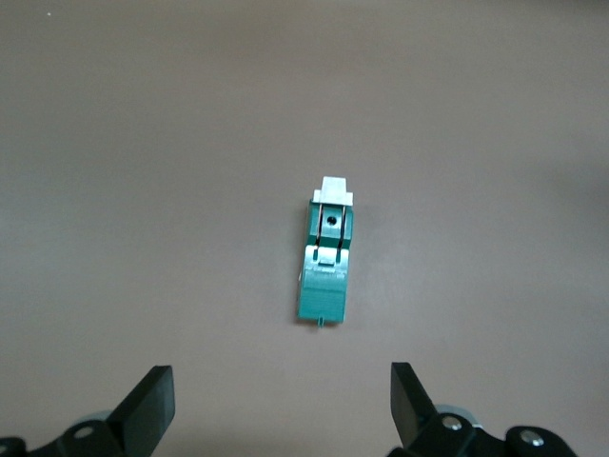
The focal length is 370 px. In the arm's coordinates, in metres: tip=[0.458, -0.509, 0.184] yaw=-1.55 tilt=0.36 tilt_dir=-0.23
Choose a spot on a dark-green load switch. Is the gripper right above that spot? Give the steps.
Dark-green load switch: pixel (324, 275)
Where the gripper would land: (278, 351)
Offset right in the image: about 0.042 m
Offset up in the image: about 0.068 m
Image right, in the arm's axes = (cos(yaw), sin(yaw)) = (cos(-1.55), sin(-1.55)) = (0.021, -1.000)
Image up, in the arm's axes = (-sin(yaw), cos(yaw)) = (1.000, 0.021)
Move = offset right * image right + offset up * image up = 0.042 * (0.021, -1.000) + 0.068 * (1.000, 0.021) = (0.069, -0.041) m
New position = tip + move = (0.458, -0.509) + (0.069, -0.041) = (0.527, -0.550) m
Length of the move = sqrt(0.069^2 + (-0.041)^2) = 0.080 m
Lined up (within 0.02 m)? 0.080 >= 0.02, so no
